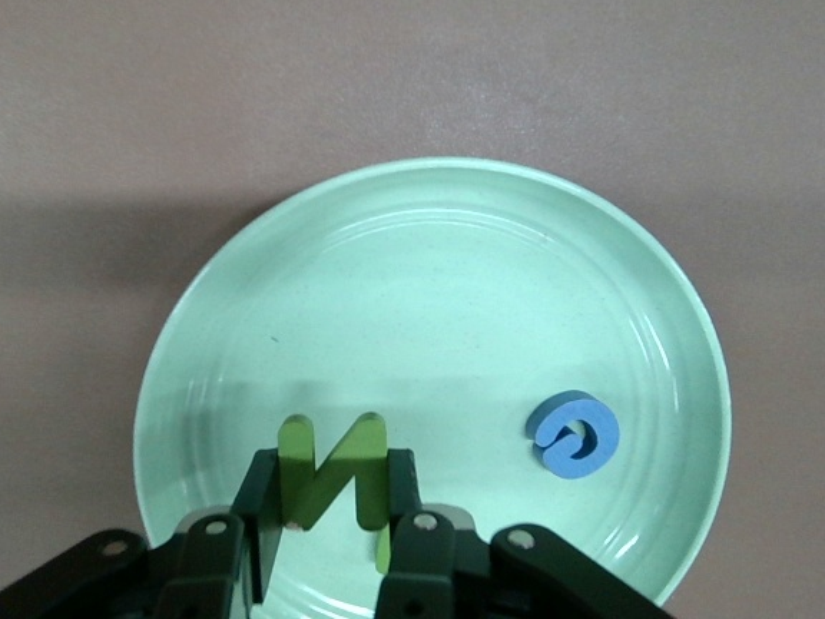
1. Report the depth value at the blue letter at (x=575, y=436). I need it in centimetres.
Roughly 19.8 centimetres.
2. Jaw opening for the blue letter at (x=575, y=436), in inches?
Roughly 1.2 inches.
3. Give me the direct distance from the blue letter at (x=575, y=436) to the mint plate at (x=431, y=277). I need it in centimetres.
Roughly 7.8 centimetres.
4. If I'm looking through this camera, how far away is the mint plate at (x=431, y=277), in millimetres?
Roughly 191 millimetres.
